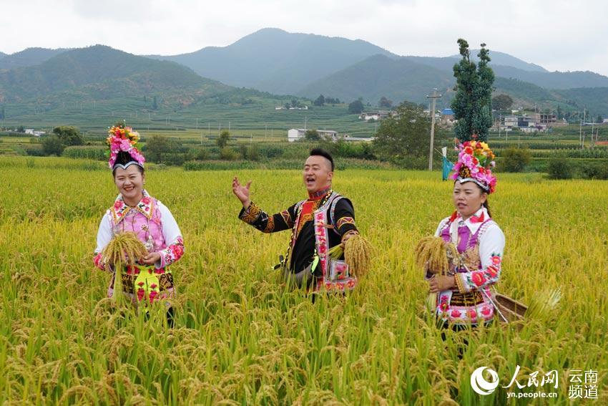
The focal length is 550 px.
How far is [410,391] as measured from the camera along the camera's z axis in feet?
9.68

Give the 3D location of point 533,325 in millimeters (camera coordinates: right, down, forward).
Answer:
(1533, 818, 3662)

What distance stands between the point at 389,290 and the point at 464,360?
6.16 ft

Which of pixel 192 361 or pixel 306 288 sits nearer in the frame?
pixel 192 361

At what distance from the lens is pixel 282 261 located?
5066 mm

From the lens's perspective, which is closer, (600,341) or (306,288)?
(600,341)

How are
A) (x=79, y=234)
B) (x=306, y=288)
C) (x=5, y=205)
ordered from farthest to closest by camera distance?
(x=5, y=205), (x=79, y=234), (x=306, y=288)

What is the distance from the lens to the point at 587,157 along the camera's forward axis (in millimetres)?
54156

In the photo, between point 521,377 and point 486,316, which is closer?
point 521,377

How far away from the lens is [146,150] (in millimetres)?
57031

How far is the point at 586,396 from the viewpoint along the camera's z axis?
2.88 meters

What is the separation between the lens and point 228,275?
549cm

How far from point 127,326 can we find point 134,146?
162 cm

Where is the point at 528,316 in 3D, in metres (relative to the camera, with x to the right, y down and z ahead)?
(1.64, 0.83, 4.00)

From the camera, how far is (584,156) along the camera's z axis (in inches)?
2148

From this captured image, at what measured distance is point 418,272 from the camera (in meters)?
5.64

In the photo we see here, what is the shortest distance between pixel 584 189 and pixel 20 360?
19493 millimetres

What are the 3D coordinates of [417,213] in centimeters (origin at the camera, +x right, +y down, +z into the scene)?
(256, 23, 1236)

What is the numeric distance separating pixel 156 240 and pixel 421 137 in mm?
54015

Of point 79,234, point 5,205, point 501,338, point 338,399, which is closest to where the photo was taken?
point 338,399

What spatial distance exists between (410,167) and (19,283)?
45.0 metres

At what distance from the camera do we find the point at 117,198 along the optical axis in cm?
443

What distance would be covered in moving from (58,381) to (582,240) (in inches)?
320
